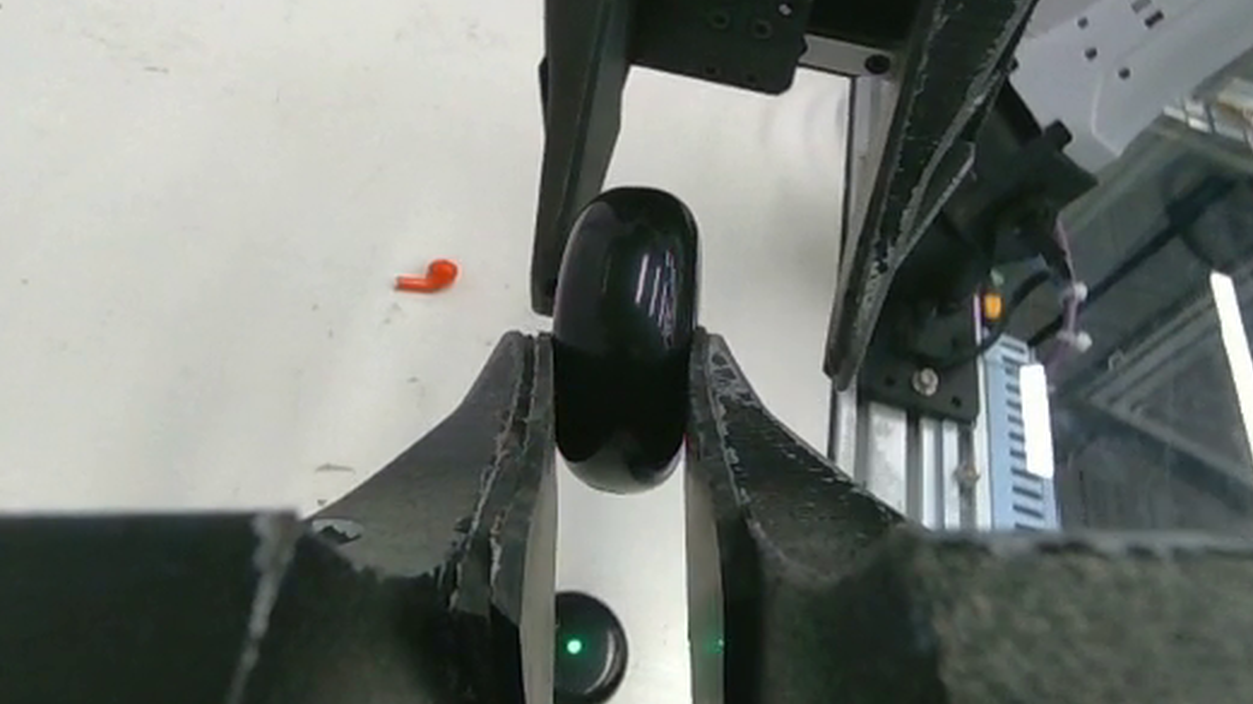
I'd like the real length of the charging case, please. Answer in centimetres. Tell me briefly.
Answer: Around 4.6 centimetres long.
How far is the earbuds at pixel (x=431, y=277) located from the counter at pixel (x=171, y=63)? Answer in centimetres. Tell me briefly.
Answer: About 20.6 centimetres.
depth of the earbuds
Answer in centimetres. Tell me briefly.
Answer: Close to 49.2 centimetres.
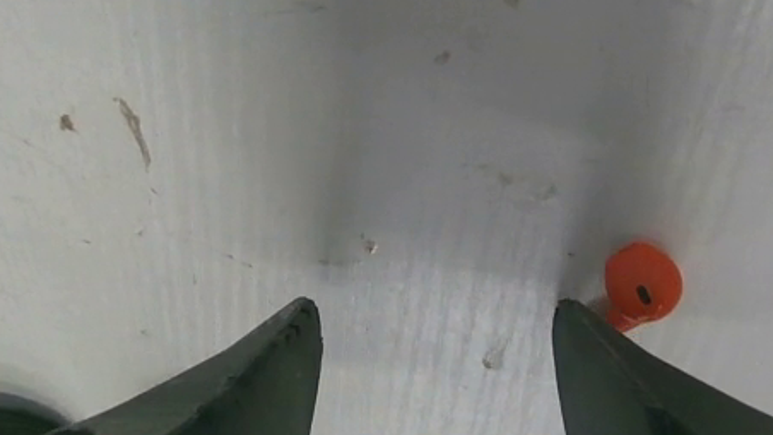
depth of the red earbud
Answer in centimetres. Tell me briefly.
Answer: Close to 14.1 centimetres.
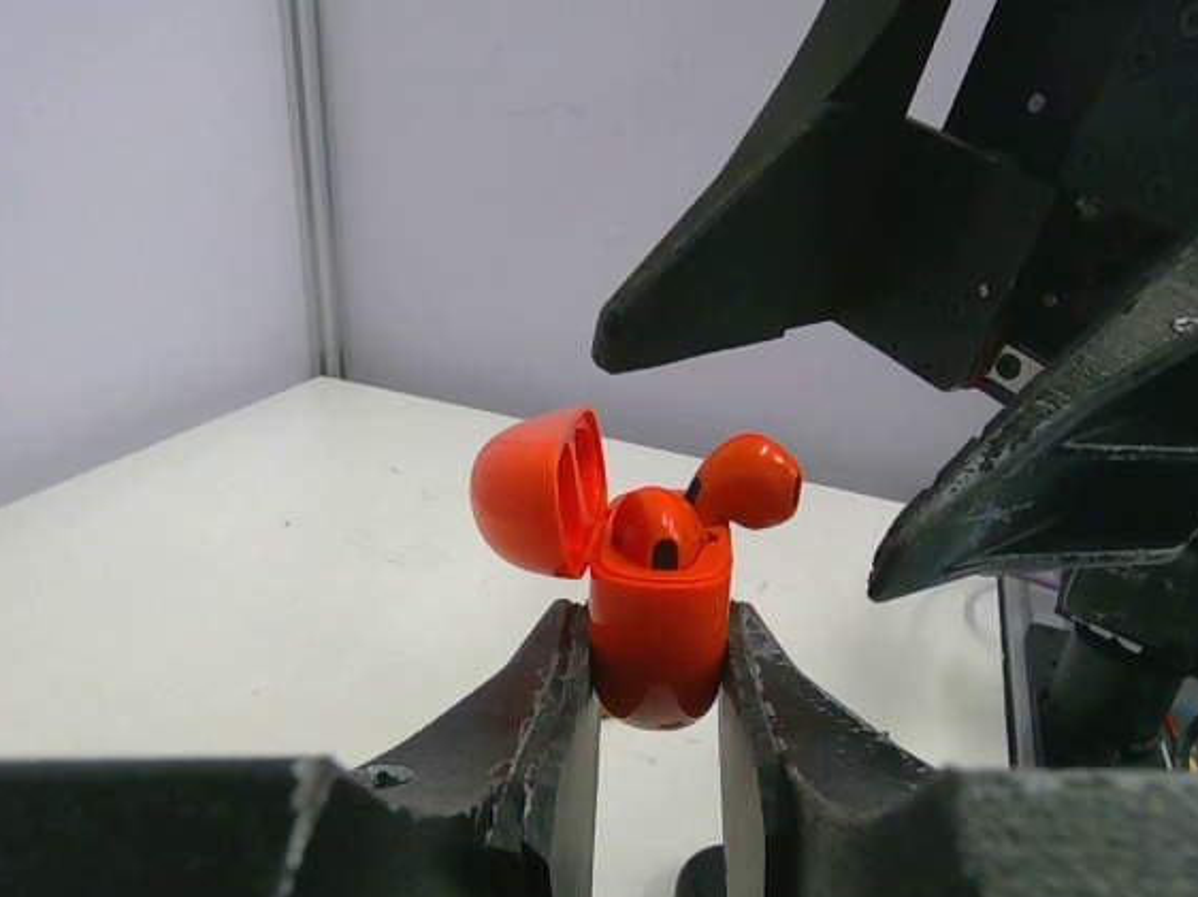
depth of the lid
Answer in centimetres. Tell me briefly.
Answer: Close to 11.5 centimetres.
